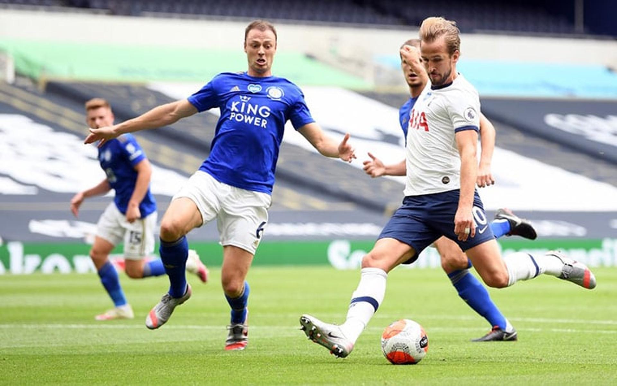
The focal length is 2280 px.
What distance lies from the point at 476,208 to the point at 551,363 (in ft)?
3.72

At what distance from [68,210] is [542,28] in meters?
27.3

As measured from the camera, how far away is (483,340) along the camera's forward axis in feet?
58.7

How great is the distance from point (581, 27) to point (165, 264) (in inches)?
2430

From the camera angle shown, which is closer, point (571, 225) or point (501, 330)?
point (501, 330)

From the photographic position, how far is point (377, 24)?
69.7 meters

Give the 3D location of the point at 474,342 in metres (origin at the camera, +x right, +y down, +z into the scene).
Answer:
(1.29, 1.16, 17.70)

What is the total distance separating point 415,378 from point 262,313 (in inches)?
506

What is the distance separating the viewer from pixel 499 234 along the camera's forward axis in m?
17.1

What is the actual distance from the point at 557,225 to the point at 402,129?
140ft

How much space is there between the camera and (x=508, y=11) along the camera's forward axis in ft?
252

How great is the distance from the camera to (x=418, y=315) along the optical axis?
80.2ft

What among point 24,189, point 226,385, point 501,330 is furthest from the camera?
point 24,189

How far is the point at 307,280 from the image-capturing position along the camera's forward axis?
38625 millimetres

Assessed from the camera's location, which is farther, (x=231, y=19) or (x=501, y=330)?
(x=231, y=19)

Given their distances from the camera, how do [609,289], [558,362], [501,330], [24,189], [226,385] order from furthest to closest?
[24,189] > [609,289] > [501,330] > [558,362] > [226,385]

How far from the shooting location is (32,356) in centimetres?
1589

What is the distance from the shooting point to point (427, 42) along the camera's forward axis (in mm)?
14141

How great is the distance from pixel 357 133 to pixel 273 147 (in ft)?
155

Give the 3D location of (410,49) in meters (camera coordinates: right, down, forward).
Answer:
(0.76, -1.08, 17.06)

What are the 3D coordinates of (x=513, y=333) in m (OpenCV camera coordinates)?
(1.62, 1.11, 18.02)

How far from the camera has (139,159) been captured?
23.5 metres
